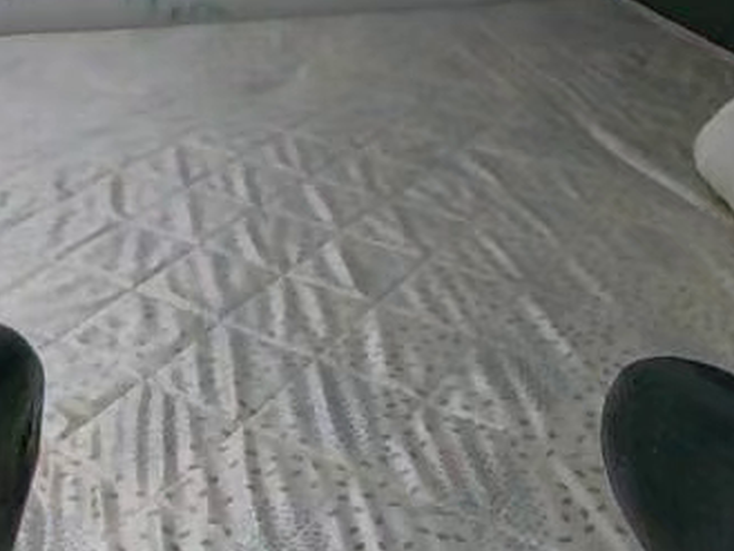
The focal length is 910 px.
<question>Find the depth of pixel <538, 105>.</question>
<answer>49.0 inches</answer>
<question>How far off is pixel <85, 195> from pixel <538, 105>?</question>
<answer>24.1 inches</answer>
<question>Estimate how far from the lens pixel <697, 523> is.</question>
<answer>3.5 inches</answer>
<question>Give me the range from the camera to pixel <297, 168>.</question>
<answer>41.3 inches</answer>
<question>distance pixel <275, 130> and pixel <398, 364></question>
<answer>19.2 inches</answer>
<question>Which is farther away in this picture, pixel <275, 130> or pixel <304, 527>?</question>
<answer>pixel <275, 130></answer>
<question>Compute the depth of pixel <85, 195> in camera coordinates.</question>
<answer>38.1 inches</answer>
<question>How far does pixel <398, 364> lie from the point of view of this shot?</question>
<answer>29.5 inches</answer>
